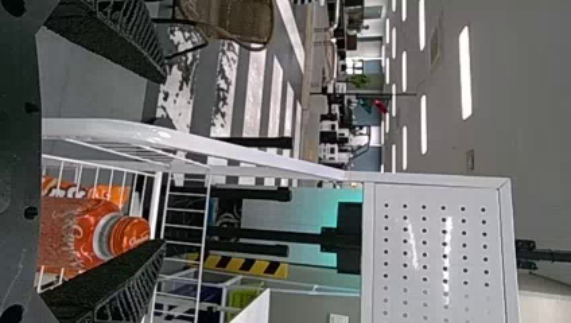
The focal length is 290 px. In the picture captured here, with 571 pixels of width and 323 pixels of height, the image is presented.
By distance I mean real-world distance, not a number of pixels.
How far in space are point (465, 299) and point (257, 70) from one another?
3.76 meters

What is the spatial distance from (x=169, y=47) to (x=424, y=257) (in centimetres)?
214.7

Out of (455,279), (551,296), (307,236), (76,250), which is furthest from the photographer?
(551,296)

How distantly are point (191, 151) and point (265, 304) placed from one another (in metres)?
1.51

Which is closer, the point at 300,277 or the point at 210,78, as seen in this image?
the point at 300,277

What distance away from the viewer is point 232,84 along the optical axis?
121.59 inches

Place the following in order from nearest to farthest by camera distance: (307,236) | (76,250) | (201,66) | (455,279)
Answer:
(76,250), (455,279), (307,236), (201,66)

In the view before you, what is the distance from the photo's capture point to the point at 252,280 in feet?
6.78

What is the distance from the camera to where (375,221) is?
413mm

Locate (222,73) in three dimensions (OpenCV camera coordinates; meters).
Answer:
(-0.614, -0.853, 2.852)

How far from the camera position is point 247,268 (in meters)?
2.14

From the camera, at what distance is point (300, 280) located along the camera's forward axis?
2066 mm

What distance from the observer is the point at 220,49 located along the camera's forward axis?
9.162 ft

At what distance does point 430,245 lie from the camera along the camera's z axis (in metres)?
0.39

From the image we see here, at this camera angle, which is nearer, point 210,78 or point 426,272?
point 426,272

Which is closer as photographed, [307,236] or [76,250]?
[76,250]

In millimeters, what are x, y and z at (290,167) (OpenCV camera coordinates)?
(5, 9, 351)

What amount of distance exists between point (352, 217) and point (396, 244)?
40.02 inches

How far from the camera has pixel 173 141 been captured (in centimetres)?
24.6

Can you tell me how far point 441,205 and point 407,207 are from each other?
4.4cm

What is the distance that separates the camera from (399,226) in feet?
1.33

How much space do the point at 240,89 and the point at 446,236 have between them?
3.11 meters

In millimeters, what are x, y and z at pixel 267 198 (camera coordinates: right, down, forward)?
(-106, 222, 1697)
